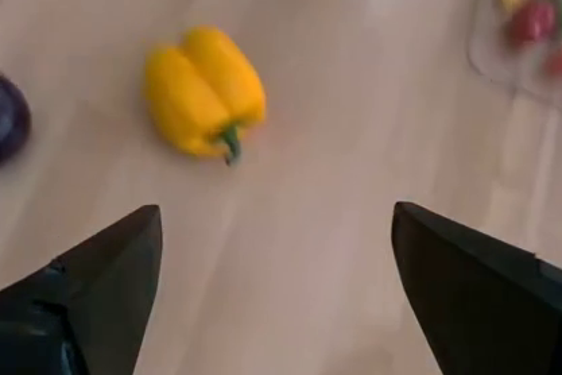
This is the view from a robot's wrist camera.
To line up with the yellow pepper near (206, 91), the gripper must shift left.
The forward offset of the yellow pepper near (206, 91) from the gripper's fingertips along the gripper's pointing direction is 17.4 centimetres.
